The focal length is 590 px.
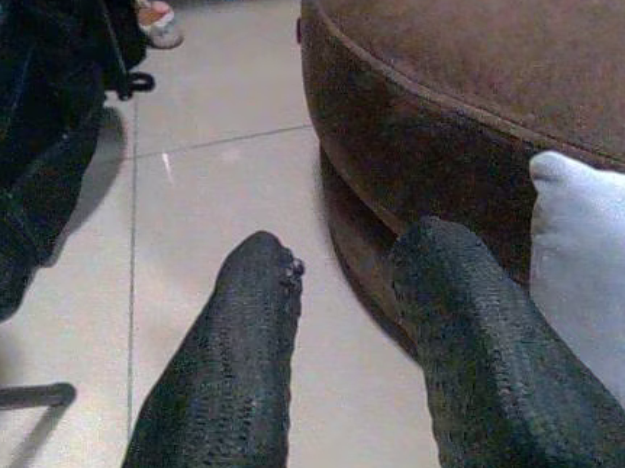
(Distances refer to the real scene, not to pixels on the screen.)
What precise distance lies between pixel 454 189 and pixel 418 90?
0.070 meters

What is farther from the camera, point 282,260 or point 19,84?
point 19,84

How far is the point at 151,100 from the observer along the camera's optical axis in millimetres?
992

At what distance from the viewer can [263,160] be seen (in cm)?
86.2

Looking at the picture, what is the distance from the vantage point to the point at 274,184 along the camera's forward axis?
826 millimetres

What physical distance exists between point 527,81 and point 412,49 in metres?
0.081

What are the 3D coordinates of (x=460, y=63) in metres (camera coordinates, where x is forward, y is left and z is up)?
(0.356, -0.090, 0.104)

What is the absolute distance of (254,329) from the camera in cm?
7.3

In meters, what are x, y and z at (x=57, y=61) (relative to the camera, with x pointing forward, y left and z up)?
(0.880, 0.388, 0.263)

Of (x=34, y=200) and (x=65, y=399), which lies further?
(x=34, y=200)

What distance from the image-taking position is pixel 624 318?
0.807 ft

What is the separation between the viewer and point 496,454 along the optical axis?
0.064 m

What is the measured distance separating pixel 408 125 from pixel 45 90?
24.22 inches

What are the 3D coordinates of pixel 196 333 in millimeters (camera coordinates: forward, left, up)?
(73, 14, -12)

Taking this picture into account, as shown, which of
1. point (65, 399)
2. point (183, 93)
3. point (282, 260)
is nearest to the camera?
point (282, 260)

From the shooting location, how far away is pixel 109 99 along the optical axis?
1.005 meters

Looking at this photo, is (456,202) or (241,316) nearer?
(241,316)

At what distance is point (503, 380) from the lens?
64 millimetres

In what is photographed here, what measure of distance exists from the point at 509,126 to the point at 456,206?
0.269 feet

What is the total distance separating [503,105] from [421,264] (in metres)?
0.275

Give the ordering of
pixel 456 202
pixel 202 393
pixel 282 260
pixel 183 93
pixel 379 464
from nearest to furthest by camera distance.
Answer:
1. pixel 202 393
2. pixel 282 260
3. pixel 456 202
4. pixel 379 464
5. pixel 183 93

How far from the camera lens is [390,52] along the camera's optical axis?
390mm

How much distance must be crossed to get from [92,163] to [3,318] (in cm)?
28.2
